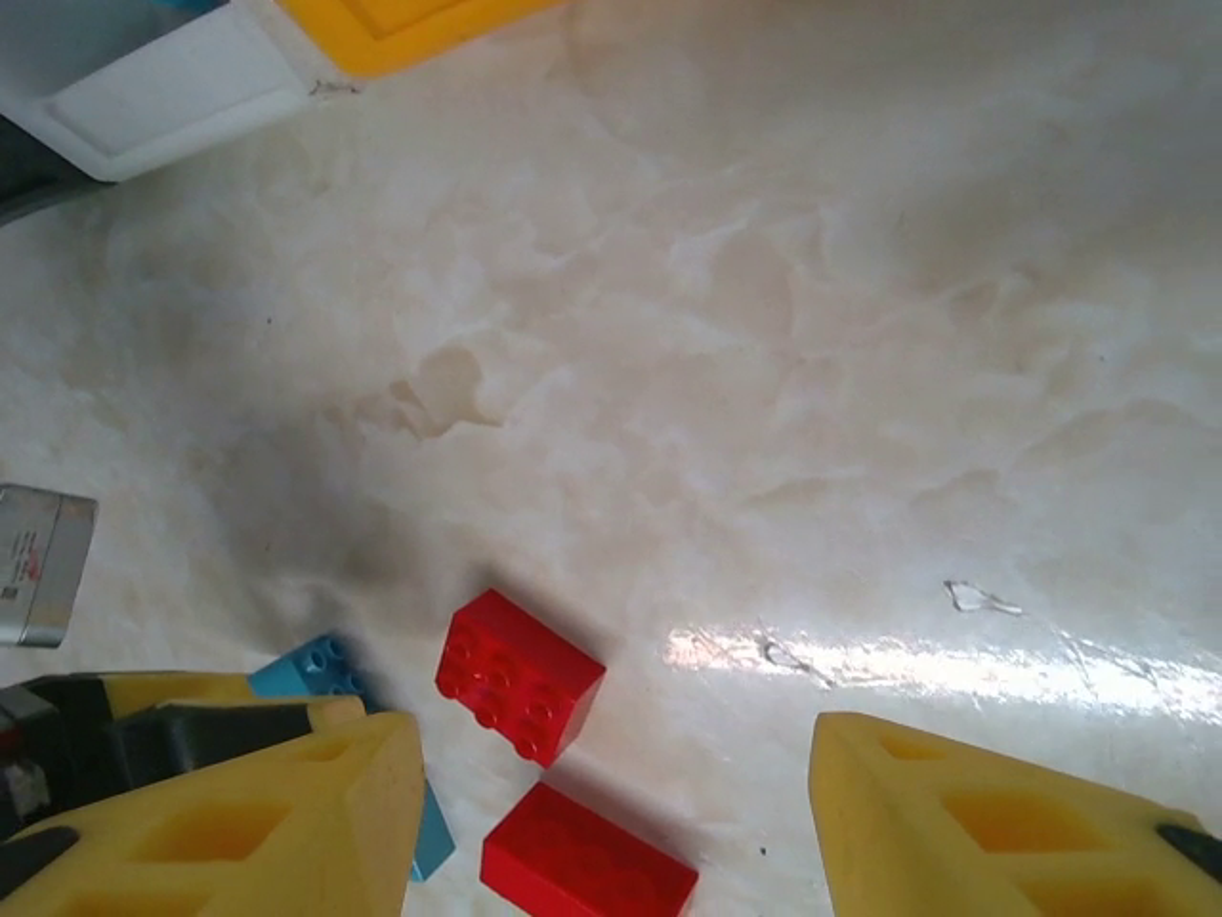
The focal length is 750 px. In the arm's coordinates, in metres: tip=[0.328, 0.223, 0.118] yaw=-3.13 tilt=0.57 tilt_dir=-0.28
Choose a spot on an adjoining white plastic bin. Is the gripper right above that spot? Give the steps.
Adjoining white plastic bin: pixel (210, 81)
Going straight down, the gripper lands at: (844, 500)
Error right in the image ≈ -0.161 m
Error up in the image ≈ 0.101 m
Image right, in the arm's axes = (cos(yaw), sin(yaw)) = (cos(-3.13), sin(-3.13)) = (-1.000, -0.012)
Image up, in the arm's axes = (-sin(yaw), cos(yaw)) = (0.012, -1.000)
Move = error right × image right + error up × image up = -0.161 × (-1.000, -0.012) + 0.101 × (0.012, -1.000) = (0.162, -0.099) m
Target = tip + move = (0.328, 0.223) + (0.162, -0.099) = (0.490, 0.124) m
Length of the move = √(0.162² + (-0.099)²) = 0.190 m
Lined up (within 0.02 m)? 0.190 ≥ 0.02, so no
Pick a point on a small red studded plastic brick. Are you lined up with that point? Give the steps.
Small red studded plastic brick: pixel (527, 686)
Going straight down, the gripper lands at: (844, 500)
Error right in the image ≈ -0.083 m
Error up in the image ≈ -0.069 m
Image right, in the arm's axes = (cos(yaw), sin(yaw)) = (cos(-3.13), sin(-3.13)) = (-1.000, -0.012)
Image up, in the arm's axes = (-sin(yaw), cos(yaw)) = (0.012, -1.000)
Move = error right × image right + error up × image up = -0.083 × (-1.000, -0.012) + (-0.069) × (0.012, -1.000) = (0.082, 0.070) m
Target = tip + move = (0.328, 0.223) + (0.082, 0.070) = (0.410, 0.293) m
Length of the move = √(0.082² + 0.070²) = 0.108 m
Lined up (within 0.02 m)? 0.108 ≥ 0.02, so no
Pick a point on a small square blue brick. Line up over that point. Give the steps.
Small square blue brick: pixel (316, 669)
Going straight down, the gripper lands at: (844, 500)
Error right in the image ≈ -0.180 m
Error up in the image ≈ -0.093 m
Image right, in the arm's axes = (cos(yaw), sin(yaw)) = (cos(-3.13), sin(-3.13)) = (-1.000, -0.012)
Image up, in the arm's axes = (-sin(yaw), cos(yaw)) = (0.012, -1.000)
Move = error right × image right + error up × image up = -0.180 × (-1.000, -0.012) + (-0.093) × (0.012, -1.000) = (0.179, 0.095) m
Target = tip + move = (0.328, 0.223) + (0.179, 0.095) = (0.507, 0.318) m
Length of the move = √(0.179² + 0.095²) = 0.203 m
Already lined up (within 0.02 m)? 0.203 ≥ 0.02, so no
